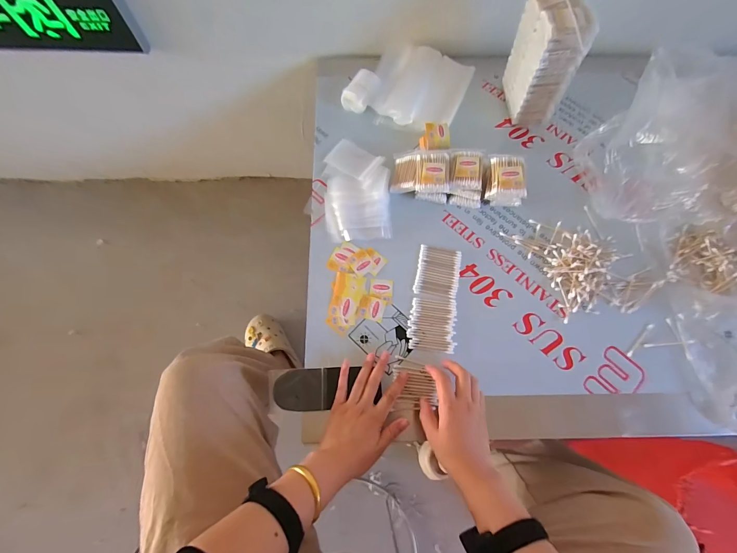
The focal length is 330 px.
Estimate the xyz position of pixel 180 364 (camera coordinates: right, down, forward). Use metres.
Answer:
(-0.272, 0.127, 0.482)

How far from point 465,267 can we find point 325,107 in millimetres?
429

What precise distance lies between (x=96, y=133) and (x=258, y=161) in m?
0.537

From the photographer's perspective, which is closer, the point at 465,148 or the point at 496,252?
the point at 496,252

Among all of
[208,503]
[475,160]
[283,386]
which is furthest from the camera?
[475,160]

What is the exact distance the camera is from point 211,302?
1.109 meters

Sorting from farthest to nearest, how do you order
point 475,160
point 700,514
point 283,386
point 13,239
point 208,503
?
1. point 13,239
2. point 700,514
3. point 475,160
4. point 283,386
5. point 208,503

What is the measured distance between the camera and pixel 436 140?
24.69 inches

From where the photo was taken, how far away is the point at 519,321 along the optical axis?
0.556 metres

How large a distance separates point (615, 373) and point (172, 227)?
1252 millimetres

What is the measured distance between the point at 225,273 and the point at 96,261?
0.363 metres

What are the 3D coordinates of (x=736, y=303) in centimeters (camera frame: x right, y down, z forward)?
(60.6, 4.5, 54.9)

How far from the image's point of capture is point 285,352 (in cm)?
92.2

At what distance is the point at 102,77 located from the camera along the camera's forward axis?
981 millimetres

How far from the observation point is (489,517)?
362mm

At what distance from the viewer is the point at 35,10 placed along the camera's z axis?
608mm

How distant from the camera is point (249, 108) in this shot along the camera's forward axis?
964mm

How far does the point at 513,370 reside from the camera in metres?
0.556

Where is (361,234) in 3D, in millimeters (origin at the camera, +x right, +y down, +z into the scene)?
(-13, -76, 595)

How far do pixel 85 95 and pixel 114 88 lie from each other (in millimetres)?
130

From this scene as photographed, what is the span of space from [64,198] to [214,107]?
58.0cm

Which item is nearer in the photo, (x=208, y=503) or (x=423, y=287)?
(x=208, y=503)

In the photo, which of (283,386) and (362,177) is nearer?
(283,386)
